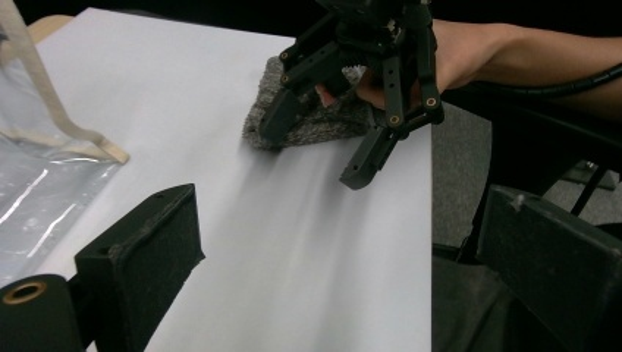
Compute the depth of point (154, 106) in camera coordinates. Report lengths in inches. 14 in
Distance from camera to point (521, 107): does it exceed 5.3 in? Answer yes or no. yes
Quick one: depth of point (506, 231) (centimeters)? 8 cm
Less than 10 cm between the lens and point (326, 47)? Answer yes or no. no
